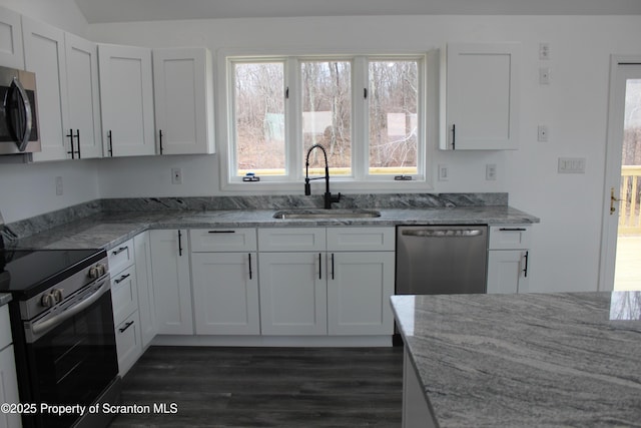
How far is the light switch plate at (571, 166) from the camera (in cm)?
363.3
